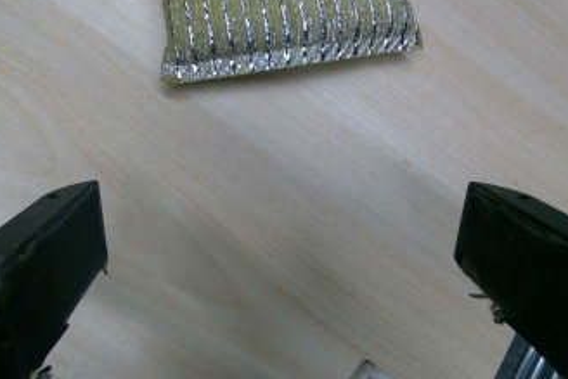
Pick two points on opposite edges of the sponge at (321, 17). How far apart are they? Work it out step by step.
True size ≈ 9.0 cm
Edges: (166, 24), (413, 13)
Size in pixels = √((413 − 166)² + (24 − 13)²) = 247 px
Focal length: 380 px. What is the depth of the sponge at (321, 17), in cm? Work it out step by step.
Depth = focal length × true size ÷ size in pixels = 380 × 9.0 ÷ 247 = 13.8 cm
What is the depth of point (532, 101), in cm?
15.3
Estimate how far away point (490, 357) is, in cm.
13.4
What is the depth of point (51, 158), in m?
0.128
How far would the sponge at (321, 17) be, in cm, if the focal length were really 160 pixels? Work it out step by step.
Depth = focal length × true size ÷ size in pixels = 160 × 9.0 ÷ 247 = 5.8 cm
